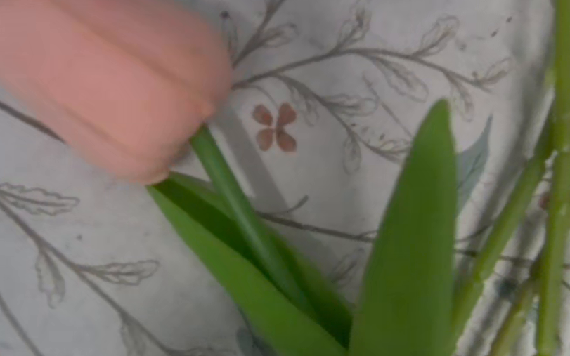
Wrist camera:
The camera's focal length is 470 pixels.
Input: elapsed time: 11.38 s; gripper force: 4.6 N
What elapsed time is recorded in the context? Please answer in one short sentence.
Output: The recorded elapsed time is 11.38 s.
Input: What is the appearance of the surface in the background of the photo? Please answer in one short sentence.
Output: It is a pale surface decorated with a printed pattern of leafy branches.
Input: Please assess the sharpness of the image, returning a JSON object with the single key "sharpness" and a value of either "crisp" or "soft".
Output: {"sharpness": "soft"}
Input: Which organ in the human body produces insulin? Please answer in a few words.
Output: The pancreas.
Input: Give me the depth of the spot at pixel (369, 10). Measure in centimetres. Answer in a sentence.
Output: The distance from the camera to the spot at pixel (369, 10) is 12.7 centimeters.
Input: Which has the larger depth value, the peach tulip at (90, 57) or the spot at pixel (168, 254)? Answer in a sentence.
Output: Depth comparison of the peach tulip at (90, 57) and the spot at pixel (168, 254): the farther is the spot at pixel (168, 254).
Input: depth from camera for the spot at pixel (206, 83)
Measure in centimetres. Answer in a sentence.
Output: The range from the camera to the spot at pixel (206, 83) is 8.8 centimeters.
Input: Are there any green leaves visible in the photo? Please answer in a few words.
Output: Yes, there are.
